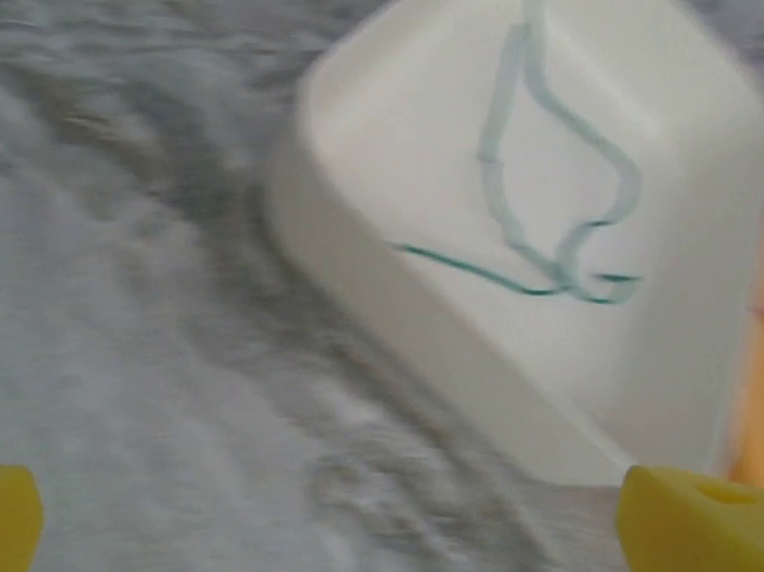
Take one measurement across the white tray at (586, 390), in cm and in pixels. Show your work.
Real span ≈ 25.4 cm
Edges: (373, 17), (738, 381)
Apparent span = √((738 − 373)² + (381 − 17)²) = 515 px
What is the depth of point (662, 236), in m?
0.422
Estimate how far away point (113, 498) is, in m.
0.222
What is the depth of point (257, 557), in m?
0.236
